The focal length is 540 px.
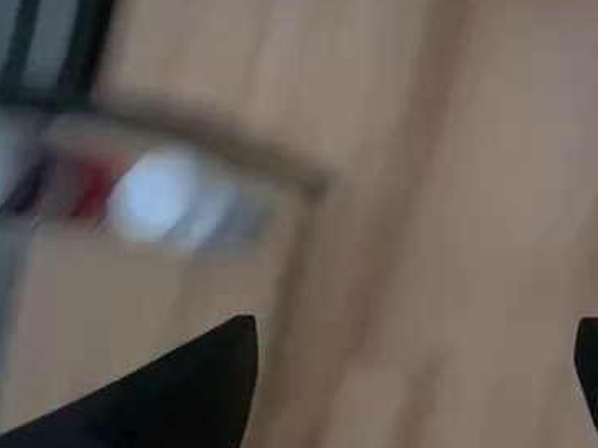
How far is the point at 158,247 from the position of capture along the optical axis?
1.207ft

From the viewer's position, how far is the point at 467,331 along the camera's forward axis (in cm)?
33.4

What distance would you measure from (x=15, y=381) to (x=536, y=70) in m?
0.415

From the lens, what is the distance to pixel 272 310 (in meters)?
0.338

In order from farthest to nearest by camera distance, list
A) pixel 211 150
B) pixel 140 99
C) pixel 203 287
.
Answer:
pixel 140 99 > pixel 211 150 > pixel 203 287

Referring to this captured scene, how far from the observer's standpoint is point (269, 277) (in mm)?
338

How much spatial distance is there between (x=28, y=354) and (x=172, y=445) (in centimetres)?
37.5

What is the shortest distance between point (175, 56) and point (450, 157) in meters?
0.222

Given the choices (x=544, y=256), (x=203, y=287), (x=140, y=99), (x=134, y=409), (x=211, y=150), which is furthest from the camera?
(x=140, y=99)

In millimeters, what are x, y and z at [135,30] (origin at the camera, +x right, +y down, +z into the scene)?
(-123, -148, 440)

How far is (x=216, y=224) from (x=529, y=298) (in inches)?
7.75

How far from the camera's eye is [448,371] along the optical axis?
0.337 meters

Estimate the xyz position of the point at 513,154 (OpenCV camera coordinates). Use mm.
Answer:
(138, -45, 331)

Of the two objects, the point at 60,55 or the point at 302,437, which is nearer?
the point at 302,437

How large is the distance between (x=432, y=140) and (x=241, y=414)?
0.945ft

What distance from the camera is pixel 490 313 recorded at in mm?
330

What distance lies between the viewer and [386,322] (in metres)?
0.354

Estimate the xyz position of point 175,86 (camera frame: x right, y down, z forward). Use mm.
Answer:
(-90, -103, 424)

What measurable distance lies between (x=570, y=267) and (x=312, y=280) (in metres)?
0.172

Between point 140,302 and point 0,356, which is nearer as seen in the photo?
point 140,302

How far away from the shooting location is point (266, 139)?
39.4 centimetres

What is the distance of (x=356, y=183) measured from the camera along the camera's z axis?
0.368 m
